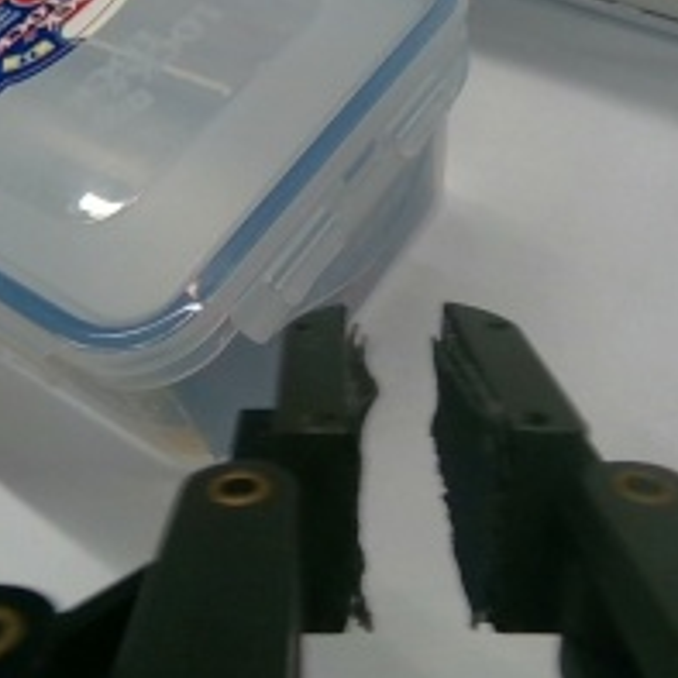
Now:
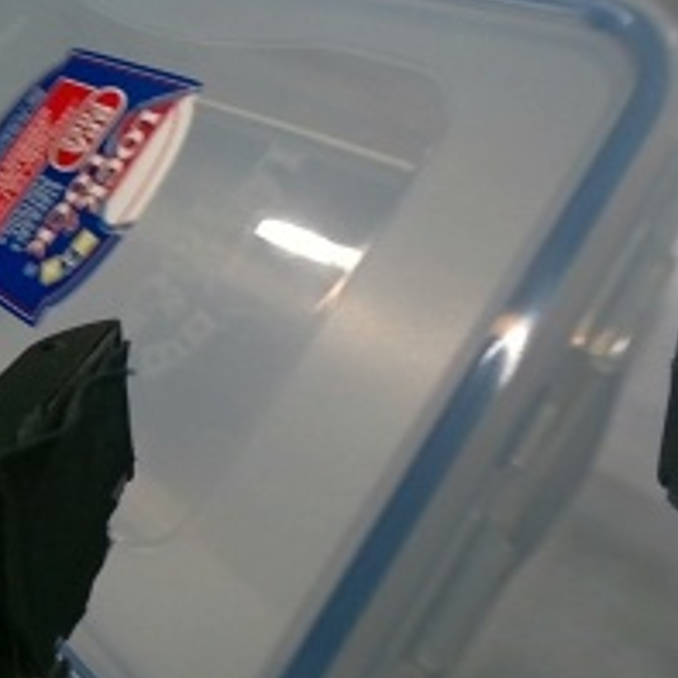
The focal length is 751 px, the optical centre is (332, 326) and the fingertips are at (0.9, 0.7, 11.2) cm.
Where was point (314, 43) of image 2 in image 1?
out of view
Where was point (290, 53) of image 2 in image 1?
out of view
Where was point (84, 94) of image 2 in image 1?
out of view
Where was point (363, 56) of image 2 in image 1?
out of view
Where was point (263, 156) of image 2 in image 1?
[192, 9]
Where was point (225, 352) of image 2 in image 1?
[159, 112]
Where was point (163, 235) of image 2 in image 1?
[111, 47]
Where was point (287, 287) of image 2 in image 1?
[205, 81]
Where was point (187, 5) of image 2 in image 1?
out of view
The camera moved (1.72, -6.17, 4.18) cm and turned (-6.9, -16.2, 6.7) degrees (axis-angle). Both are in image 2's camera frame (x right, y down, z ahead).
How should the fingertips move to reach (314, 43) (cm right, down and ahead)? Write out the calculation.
Same point in image 1: out of view, so can't triangulate
Depth ≈ 13.0 cm
Right of the camera = (x - centre x) * depth / focal length = (314 - 332) * 13.0 / 751 = -0.3 cm
Down from the camera = (y - centre y) * depth / focal length = (43 - 326) * 13.0 / 751 = -4.9 cm
From the fingertips = (right, down, depth) - fingertips = (-0.3, -4.9, 13.0) - (0.9, 0.7, 11.2) = (-1.2, -5.6, 1.8) cm
Between the fingers? no
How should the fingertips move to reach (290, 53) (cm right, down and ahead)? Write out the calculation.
Same point in image 1: out of view, so can't triangulate
Depth ≈ 13.1 cm
Right of the camera = (x - centre x) * depth / focal length = (290 - 332) * 13.1 / 751 = -0.7 cm
Down from the camera = (y - centre y) * depth / focal length = (53 - 326) * 13.1 / 751 = -4.8 cm
From the fingertips = (right, down, depth) - fingertips = (-0.7, -4.8, 13.1) - (0.9, 0.7, 11.2) = (-1.6, -5.5, 1.9) cm
Between the fingers? no
